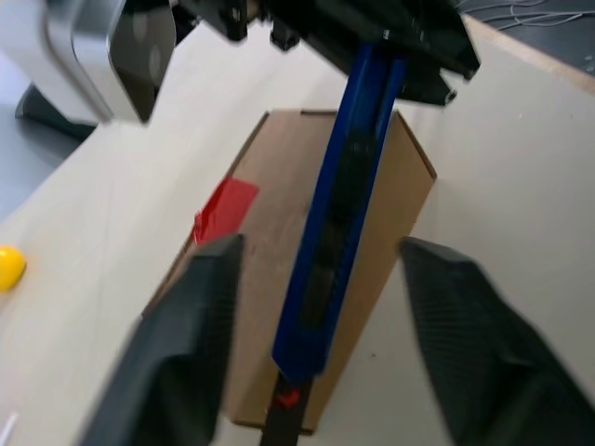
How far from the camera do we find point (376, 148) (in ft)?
0.356

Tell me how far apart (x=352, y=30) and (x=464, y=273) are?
85 mm

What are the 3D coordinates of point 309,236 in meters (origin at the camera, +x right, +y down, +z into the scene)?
(0.003, 0.003, 0.102)

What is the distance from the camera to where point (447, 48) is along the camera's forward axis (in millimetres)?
110

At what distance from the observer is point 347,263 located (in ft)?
0.338

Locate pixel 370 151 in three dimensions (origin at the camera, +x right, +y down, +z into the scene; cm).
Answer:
(2.2, -2.1, 10.8)

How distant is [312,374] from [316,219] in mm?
42

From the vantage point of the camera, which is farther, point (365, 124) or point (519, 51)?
point (519, 51)

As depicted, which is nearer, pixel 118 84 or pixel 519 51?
pixel 118 84

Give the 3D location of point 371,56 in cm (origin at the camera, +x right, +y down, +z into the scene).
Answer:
(2.3, -5.1, 11.0)

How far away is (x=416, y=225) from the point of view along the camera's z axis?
21.7cm

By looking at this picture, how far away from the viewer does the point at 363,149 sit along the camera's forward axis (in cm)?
10.7

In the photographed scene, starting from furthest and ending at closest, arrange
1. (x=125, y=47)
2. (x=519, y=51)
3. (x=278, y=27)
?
(x=519, y=51), (x=278, y=27), (x=125, y=47)

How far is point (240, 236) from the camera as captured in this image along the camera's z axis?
118 millimetres

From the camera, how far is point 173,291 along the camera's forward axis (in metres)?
0.071

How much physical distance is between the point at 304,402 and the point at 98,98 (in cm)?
10.4

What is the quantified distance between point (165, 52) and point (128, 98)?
0.021m

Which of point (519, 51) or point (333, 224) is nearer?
point (333, 224)

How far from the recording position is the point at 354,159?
107 millimetres

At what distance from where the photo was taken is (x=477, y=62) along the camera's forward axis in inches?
4.46

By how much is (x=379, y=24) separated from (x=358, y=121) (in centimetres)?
3.1

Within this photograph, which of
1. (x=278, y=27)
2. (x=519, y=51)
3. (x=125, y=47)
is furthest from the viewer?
(x=519, y=51)

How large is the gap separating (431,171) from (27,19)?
19.0 cm
